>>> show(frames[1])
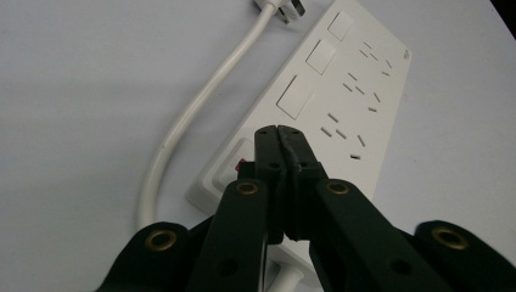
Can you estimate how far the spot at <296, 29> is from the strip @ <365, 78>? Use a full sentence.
In the real scene, the strip @ <365, 78> and the spot at <296, 29> are separated by 7.1 centimetres, point to point.

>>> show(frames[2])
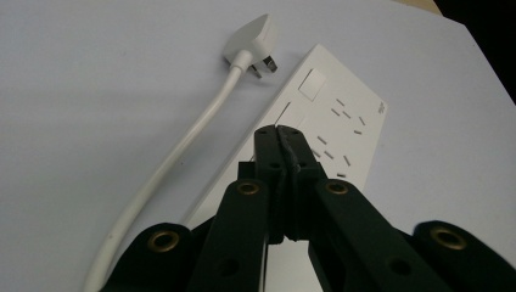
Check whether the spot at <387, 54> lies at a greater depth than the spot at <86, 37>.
Yes.

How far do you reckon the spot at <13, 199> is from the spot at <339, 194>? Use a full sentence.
The estimated distance from the spot at <339, 194> to the spot at <13, 199> is 14.0 centimetres.

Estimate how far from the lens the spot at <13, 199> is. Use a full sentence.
The spot at <13, 199> is at a depth of 11.8 centimetres.

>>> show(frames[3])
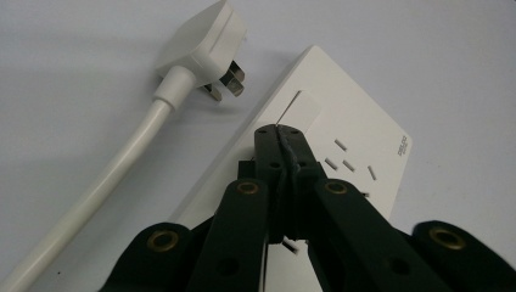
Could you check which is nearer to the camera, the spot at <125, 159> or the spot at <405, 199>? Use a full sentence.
From the camera's viewpoint, the closer of the spot at <125, 159> and the spot at <405, 199> is the spot at <125, 159>.

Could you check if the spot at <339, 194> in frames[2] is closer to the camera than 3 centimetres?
No.

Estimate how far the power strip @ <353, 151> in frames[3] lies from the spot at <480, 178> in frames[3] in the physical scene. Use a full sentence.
In the real scene, the spot at <480, 178> in frames[3] and the power strip @ <353, 151> in frames[3] are separated by 16.5 centimetres, point to point.

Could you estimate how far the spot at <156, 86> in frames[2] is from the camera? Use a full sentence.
The spot at <156, 86> in frames[2] sits 17.0 centimetres from the camera.

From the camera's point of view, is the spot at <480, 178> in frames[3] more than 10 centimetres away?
Yes.

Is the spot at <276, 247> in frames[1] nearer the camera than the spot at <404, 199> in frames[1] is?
Yes.

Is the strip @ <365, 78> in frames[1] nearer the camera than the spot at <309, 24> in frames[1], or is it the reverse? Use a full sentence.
Between the spot at <309, 24> in frames[1] and the strip @ <365, 78> in frames[1], the nearer to the camera turns out to be the strip @ <365, 78> in frames[1].

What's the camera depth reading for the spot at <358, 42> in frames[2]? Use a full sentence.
The spot at <358, 42> in frames[2] appears at a camera distance of 30.1 centimetres.

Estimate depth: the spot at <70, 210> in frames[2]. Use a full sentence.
Seen from the camera, the spot at <70, 210> in frames[2] lies at a depth of 12.5 centimetres.

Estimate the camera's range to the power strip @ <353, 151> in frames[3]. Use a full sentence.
The power strip @ <353, 151> in frames[3] is at a depth of 13.4 centimetres.

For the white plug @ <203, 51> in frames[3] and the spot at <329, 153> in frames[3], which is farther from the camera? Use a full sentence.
Seen from the camera, of the white plug @ <203, 51> in frames[3] and the spot at <329, 153> in frames[3] the further one is the spot at <329, 153> in frames[3].

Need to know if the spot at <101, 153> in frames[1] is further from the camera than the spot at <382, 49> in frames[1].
No.

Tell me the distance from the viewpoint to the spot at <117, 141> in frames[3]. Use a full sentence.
The camera is separated from the spot at <117, 141> in frames[3] by 11.3 centimetres.

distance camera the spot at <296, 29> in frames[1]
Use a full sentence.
Measured from the camera, the spot at <296, 29> in frames[1] is 21.7 centimetres away.

